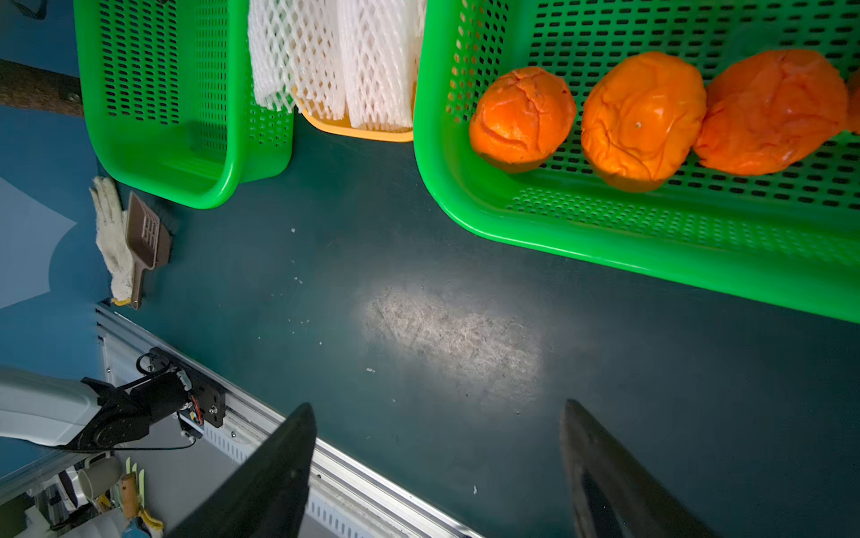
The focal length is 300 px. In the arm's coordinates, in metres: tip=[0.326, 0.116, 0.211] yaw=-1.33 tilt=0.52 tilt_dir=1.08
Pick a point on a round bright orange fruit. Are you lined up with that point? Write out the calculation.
Round bright orange fruit: pixel (643, 110)
Where the gripper would land: (518, 285)
Error right in the picture ≈ 0.077 m
Error up in the picture ≈ 0.119 m
Picture right, in the arm's axes = (cos(yaw), sin(yaw)) = (cos(-1.33), sin(-1.33)) = (0.238, -0.971)
Picture up, in the arm's axes = (-sin(yaw), cos(yaw)) = (0.971, 0.238)
Move = error right × picture right + error up × picture up = 0.077 × (0.238, -0.971) + 0.119 × (0.971, 0.238) = (0.134, -0.046) m
Goal = tip + move = (0.326, 0.116) + (0.134, -0.046) = (0.460, 0.070) m
Distance to move = √(0.134² + (-0.046)²) = 0.142 m
Lined up (within 0.02 m)? 0.142 ≥ 0.02, so no
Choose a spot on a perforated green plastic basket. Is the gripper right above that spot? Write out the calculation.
Perforated green plastic basket: pixel (757, 238)
Where the gripper would land: (518, 285)
Error right in the picture ≈ 0.139 m
Error up in the picture ≈ 0.049 m
Picture right, in the arm's axes = (cos(yaw), sin(yaw)) = (cos(-1.33), sin(-1.33)) = (0.238, -0.971)
Picture up, in the arm's axes = (-sin(yaw), cos(yaw)) = (0.971, 0.238)
Move = error right × picture right + error up × picture up = 0.139 × (0.238, -0.971) + 0.049 × (0.971, 0.238) = (0.081, -0.123) m
Goal = tip + move = (0.326, 0.116) + (0.081, -0.123) = (0.407, -0.007) m
Distance to move = √(0.081² + (-0.123)²) = 0.147 m
Lined up (within 0.02 m)? 0.147 ≥ 0.02, so no
